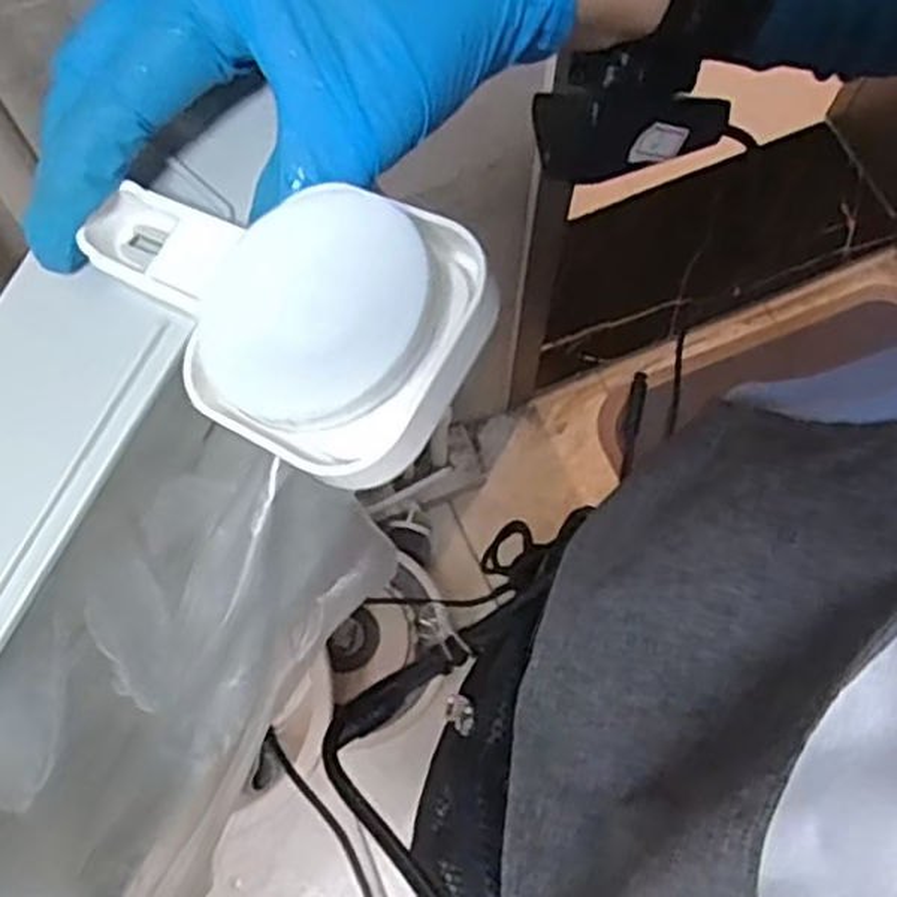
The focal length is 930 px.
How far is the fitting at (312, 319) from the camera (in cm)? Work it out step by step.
Edges: (86, 257), (486, 257)
True span: about 9.6 cm
Apparent span = 486 - 86 = 400 px
Distance from the camera = focal length * true span / apparent span = 930 * 9.6 / 400 = 22.3 cm
